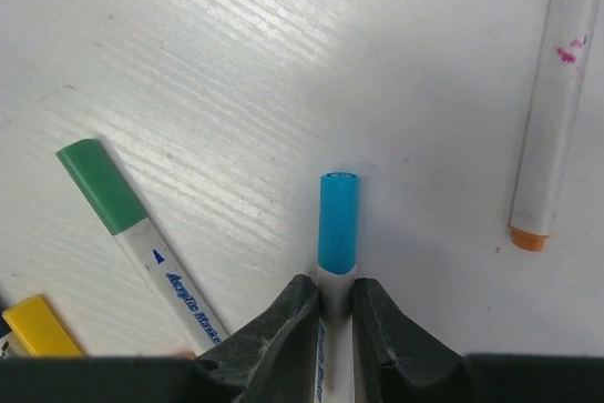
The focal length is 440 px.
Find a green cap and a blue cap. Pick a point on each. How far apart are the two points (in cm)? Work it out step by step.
Green cap: pixel (110, 195), depth ~ 13.9 cm
Blue cap: pixel (339, 185), depth ~ 13.2 cm
Gap in the image plane ~ 7.4 cm
Depth gap = 13.9 - 13.2 = 0.7 cm
Distance = sqrt(gap in the image plane**2 + depth gap**2) = sqrt(7.4**2 + 0.7**2) = 7.4 cm
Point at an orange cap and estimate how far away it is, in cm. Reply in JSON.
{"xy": [529, 241], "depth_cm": 14.1}
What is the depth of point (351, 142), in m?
0.139
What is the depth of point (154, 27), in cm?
12.8
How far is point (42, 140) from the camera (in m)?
0.140
